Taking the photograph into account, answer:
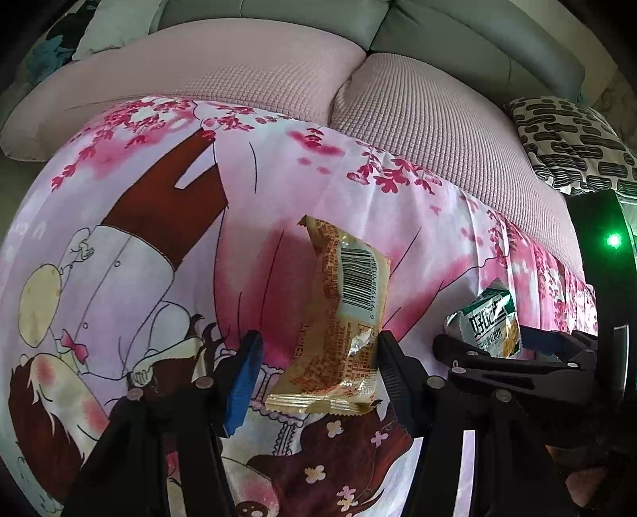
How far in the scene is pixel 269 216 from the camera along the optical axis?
0.149 meters

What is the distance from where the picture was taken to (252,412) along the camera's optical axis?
0.111 m

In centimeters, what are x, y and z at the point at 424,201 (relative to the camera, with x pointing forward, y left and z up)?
(19.1, -9.3, 6.3)

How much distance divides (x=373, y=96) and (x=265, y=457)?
0.409 meters

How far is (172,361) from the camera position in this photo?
107 mm

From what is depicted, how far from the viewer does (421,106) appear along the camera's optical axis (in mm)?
273

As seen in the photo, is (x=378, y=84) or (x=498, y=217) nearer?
(x=498, y=217)

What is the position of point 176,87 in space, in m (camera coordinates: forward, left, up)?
(0.215, 0.190, 0.250)

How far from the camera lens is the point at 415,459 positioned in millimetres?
115

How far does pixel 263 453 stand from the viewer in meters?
0.104

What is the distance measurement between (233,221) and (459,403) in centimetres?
14.6

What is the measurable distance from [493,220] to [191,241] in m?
0.284

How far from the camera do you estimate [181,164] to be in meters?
0.148

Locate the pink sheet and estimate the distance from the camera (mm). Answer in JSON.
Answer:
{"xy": [131, 238], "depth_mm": 119}

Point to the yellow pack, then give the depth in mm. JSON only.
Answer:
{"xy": [342, 314], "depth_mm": 106}

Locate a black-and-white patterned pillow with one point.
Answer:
[573,143]

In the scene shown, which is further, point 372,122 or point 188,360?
point 372,122

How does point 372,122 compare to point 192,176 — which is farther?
point 372,122

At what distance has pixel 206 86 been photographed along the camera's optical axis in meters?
0.220

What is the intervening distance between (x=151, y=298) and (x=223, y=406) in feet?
0.254
